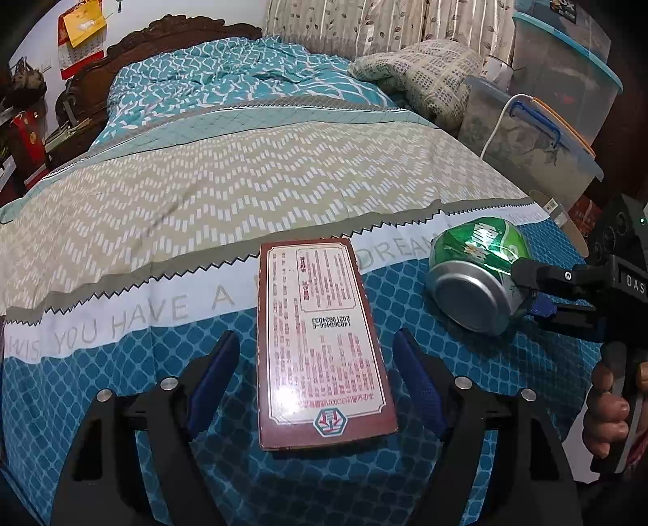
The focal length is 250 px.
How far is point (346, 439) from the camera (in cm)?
8.3
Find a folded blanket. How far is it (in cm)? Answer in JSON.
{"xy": [425, 77], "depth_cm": 50.3}
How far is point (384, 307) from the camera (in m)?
0.166
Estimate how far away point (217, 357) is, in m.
0.090
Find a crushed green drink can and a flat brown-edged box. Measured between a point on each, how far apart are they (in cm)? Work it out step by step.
Crushed green drink can: at (478, 275), depth ≈ 12.5 cm
Flat brown-edged box: at (322, 340), depth ≈ 11.4 cm
Gap across the image ≈ 9.8 cm
Depth gap = 12.5 - 11.4 = 1.1 cm
Straight-line distance = sqrt(gap across the image^2 + depth gap^2) = sqrt(9.8^2 + 1.1^2) = 9.9 cm
